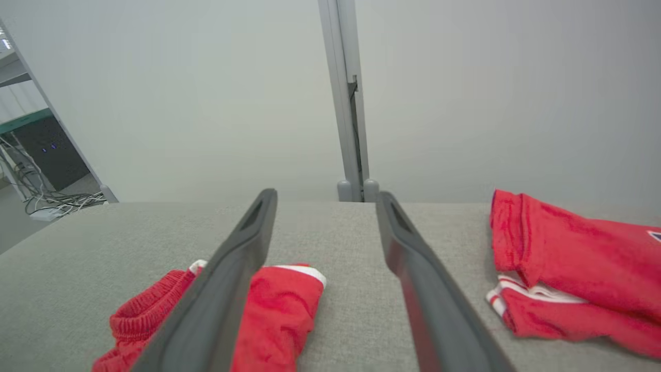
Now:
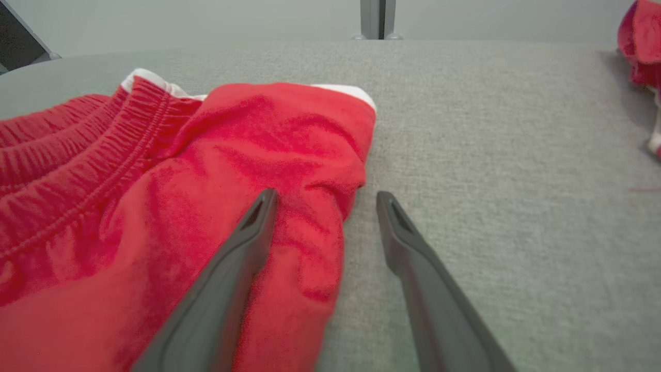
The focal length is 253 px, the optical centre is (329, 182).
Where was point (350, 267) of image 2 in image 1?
out of view
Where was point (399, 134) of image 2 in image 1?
[343, 291]
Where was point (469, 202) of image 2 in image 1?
[374, 340]
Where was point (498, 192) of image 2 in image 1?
[391, 333]
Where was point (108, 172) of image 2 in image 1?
hidden
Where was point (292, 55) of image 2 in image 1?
[288, 220]
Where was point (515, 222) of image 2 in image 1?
[396, 354]
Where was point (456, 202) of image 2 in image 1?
[367, 340]
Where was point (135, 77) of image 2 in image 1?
[197, 266]
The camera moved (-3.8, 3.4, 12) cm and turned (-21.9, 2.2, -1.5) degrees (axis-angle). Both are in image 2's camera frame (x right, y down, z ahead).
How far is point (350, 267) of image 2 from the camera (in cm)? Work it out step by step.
Same point in image 1: out of view, so can't triangulate
Depth ~ 10.1 cm
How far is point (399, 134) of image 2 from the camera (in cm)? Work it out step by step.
Same point in image 1: (343, 291)
Lens distortion: small
Without the rotation = (343, 291) rotated by (21.9, -2.2, 1.5) degrees = (331, 188)
Parallax in x = 331 - 399 = -68 px
Pixels from centre = 331 - 329 = 2 px
Depth = (focal length * move right - pixels from centre * move ahead) / parallax = (253 * (-3.8) - 2 * 12) / (-68) = (-961.4 - 24) / (-68) = -985.4 / (-68) = 14.5 cm
